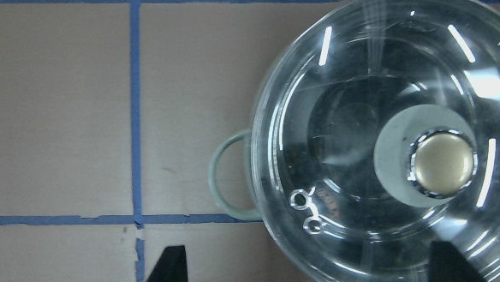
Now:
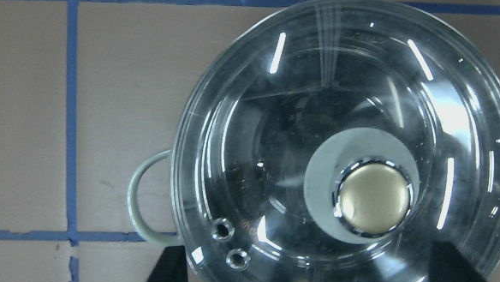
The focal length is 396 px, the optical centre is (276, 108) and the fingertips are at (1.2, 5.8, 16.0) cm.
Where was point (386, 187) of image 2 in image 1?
[454, 153]
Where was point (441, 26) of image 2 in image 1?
[489, 12]
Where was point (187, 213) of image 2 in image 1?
[264, 187]
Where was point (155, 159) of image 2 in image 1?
[231, 141]
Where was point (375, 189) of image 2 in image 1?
[444, 155]
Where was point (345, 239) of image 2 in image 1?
[414, 204]
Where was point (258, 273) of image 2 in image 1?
[325, 242]
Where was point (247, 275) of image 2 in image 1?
[317, 243]
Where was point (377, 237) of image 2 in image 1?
[446, 198]
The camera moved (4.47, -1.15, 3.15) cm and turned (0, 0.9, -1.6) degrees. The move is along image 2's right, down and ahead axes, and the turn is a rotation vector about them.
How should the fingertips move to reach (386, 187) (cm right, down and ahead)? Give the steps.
Match in image 1: (454, 153)
Lens distortion: small
Corrected for the turn = (454, 153) rotated by (0, -0.9, 1.6) degrees = (445, 158)
Parallax in x = 445 - 386 = 59 px
Pixels from centre = 445 - 276 = 169 px
Depth = (focal length × move right - pixels from centre × move ahead) / parallax = (396 × 4.47 - 169 × 3.15) / 59 = (1770.12 - 532.35) / 59 = 1237.77 / 59 = 21.0 cm
Right of the camera = (x - centre x) × depth / focal length = (386 - 276) × 21.0 / 396 = 5.8 cm
Down from the camera = (y - centre y) × depth / focal length = (187 - 108) × 21.0 / 396 = 4.2 cm
From the fingertips = (right, down, depth) - fingertips = (5.8, 4.2, 21.0) - (1.2, 5.8, 16.0) = (4.6, -1.6, 5.0) cm
Between the fingers? no
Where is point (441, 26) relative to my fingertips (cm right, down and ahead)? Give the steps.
Match in image 1: (489, 12)
Lens distortion: small
Corrected for the turn = (489, 12) rotated by (0, -0.9, 1.6) degrees = (484, 19)
Parallax in x = 484 - 441 = 43 px
Pixels from centre = 484 - 276 = 208 px
Depth = (focal length × move right - pixels from centre × move ahead) / parallax = (396 × 4.47 - 208 × 3.15) / 43 = (1770.12 - 655.2) / 43 = 1114.92 / 43 = 25.9 cm
Right of the camera = (x - centre x) × depth / focal length = (441 - 276) × 25.9 / 396 = 10.8 cm
Down from the camera = (y - centre y) × depth / focal length = (26 - 108) × 25.9 / 396 = -5.4 cm
From the fingertips = (right, down, depth) - fingertips = (10.8, -5.4, 25.9) - (1.2, 5.8, 16.0) = (9.6, -11.2, 9.9) cm
Between the fingers? no
